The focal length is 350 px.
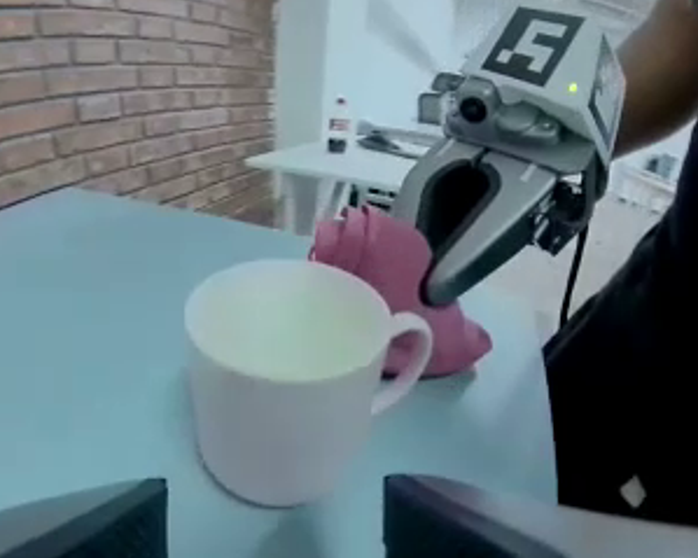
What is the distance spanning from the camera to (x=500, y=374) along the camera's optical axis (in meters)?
0.26

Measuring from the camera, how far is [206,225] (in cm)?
42.7

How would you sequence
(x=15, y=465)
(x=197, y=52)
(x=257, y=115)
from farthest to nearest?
(x=257, y=115), (x=197, y=52), (x=15, y=465)

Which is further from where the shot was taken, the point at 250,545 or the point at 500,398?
the point at 500,398

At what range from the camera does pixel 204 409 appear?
12.8 cm

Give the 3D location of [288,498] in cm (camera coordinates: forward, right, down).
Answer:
(14.0, -2.4, 9.9)

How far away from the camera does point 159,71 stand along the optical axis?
2.214ft

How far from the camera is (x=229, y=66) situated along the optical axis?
0.90 meters

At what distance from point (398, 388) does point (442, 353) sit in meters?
0.04

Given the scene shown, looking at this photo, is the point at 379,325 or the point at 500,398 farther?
the point at 500,398

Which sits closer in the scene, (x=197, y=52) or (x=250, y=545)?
(x=250, y=545)

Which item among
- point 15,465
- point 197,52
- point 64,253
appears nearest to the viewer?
point 15,465

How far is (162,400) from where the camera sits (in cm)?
18.3

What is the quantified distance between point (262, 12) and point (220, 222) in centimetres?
93.6

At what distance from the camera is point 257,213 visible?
4.179 feet

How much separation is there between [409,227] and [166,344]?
181 millimetres

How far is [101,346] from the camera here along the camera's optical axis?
0.21 metres

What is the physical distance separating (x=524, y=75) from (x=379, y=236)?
130mm

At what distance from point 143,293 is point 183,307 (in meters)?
0.05

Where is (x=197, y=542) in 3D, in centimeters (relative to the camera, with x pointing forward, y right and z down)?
(11.9, -6.1, 11.5)

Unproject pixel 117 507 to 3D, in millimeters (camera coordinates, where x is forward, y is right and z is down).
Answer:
(55, -46, 49)

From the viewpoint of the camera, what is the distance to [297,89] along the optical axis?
1.13 m

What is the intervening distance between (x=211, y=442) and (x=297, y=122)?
4.018ft
